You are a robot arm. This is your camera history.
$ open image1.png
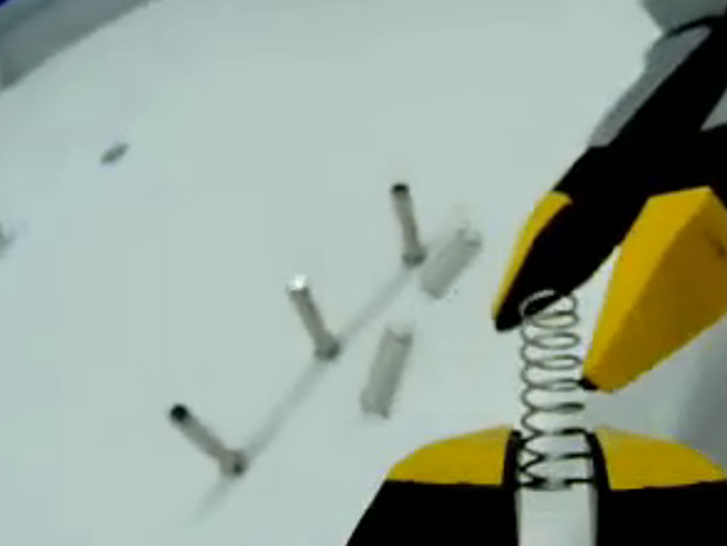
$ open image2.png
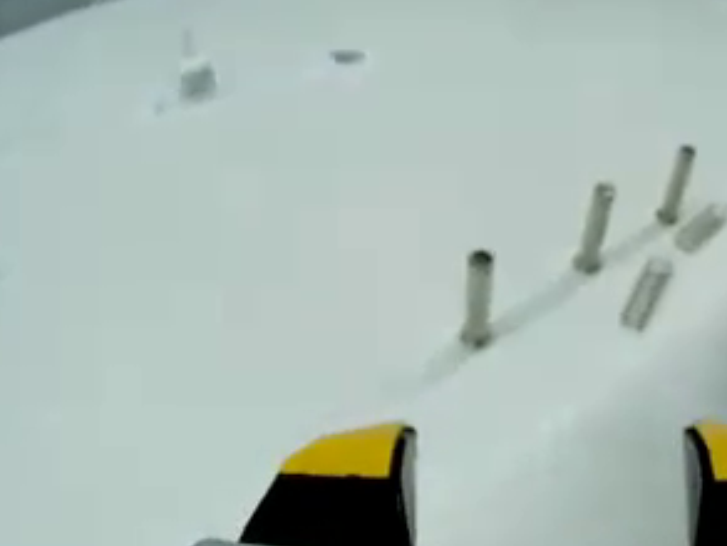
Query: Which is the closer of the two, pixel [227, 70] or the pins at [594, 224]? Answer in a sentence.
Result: Comparing pixel [227, 70] and the pins at [594, 224], the smaller distance from the camera belongs to the pins at [594, 224].
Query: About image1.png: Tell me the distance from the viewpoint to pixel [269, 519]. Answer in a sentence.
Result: Pixel [269, 519] has a depth from the camera of 24.5 cm.
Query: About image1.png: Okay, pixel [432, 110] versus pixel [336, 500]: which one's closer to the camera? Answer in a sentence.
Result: Weighing pixel [432, 110] against pixel [336, 500] for camera distance, the nearer is pixel [336, 500].
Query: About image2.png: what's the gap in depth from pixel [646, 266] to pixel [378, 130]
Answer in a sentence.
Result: Measured from the camera, pixel [378, 130] sits behind pixel [646, 266] by 14.5 cm.
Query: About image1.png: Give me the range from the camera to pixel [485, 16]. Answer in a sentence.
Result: Pixel [485, 16] has a depth from the camera of 58.4 cm.
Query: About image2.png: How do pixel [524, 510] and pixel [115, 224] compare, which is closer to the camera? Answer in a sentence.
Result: Comparing how far pixel [524, 510] and pixel [115, 224] are from the camera, the nearer is pixel [524, 510].
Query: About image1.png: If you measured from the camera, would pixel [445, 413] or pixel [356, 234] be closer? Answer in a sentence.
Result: Looking at pixel [445, 413] and pixel [356, 234], the camera sits closer to pixel [445, 413].
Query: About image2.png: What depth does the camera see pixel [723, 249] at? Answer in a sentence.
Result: The range from the camera to pixel [723, 249] is 28.8 cm.
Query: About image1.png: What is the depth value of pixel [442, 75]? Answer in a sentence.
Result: Pixel [442, 75] lies at roughly 49.3 cm from the camera.
